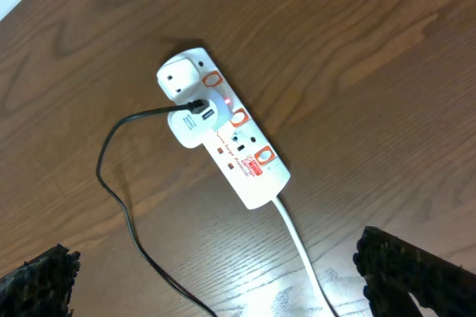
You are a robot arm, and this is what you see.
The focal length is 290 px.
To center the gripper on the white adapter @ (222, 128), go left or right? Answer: right
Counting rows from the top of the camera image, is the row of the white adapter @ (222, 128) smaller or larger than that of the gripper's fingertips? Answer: smaller
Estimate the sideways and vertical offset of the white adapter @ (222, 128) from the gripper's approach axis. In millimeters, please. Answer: 21 right, then 38 down
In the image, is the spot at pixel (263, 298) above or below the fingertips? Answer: below
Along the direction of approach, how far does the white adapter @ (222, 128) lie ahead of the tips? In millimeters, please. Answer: 250
